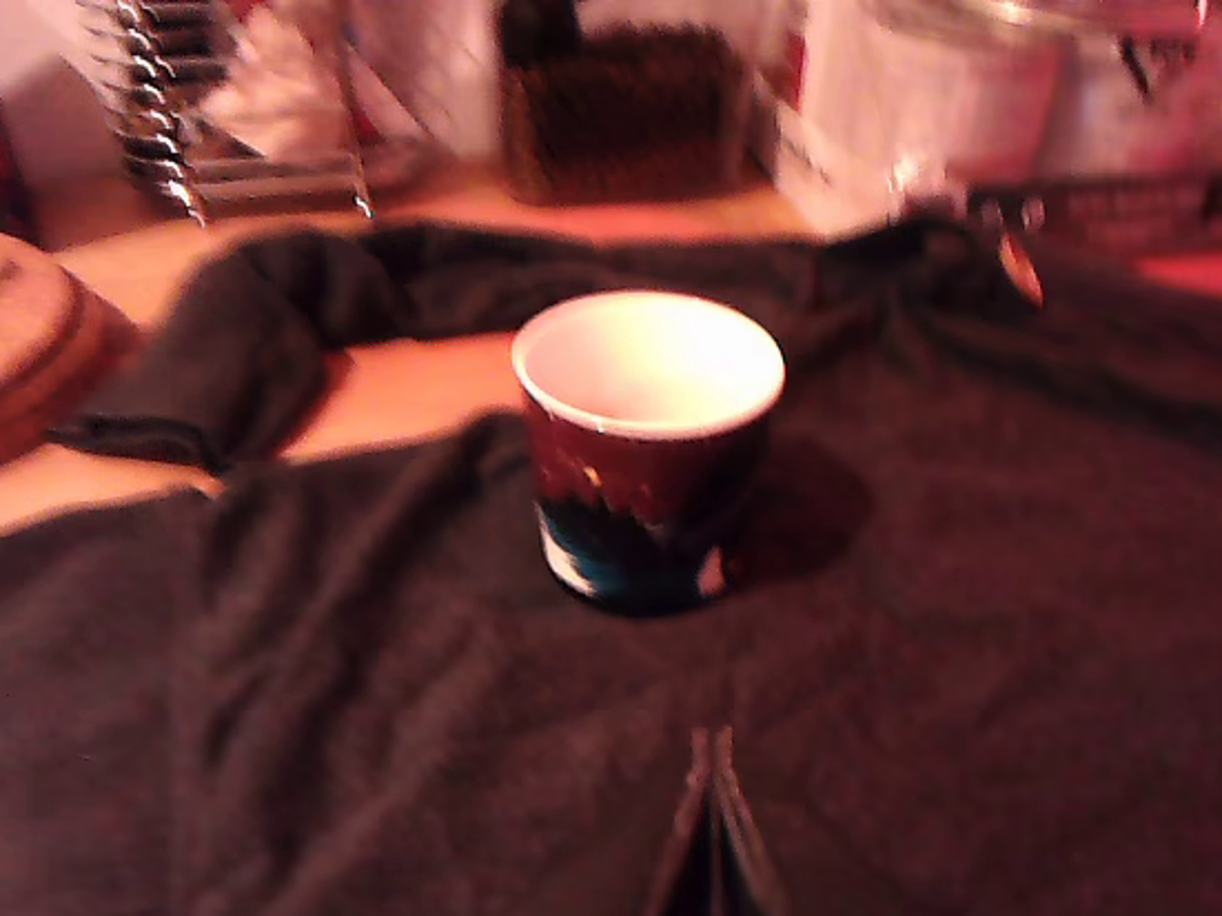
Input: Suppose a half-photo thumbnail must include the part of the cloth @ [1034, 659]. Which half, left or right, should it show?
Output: right
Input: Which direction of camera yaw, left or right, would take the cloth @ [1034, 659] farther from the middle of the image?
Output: left
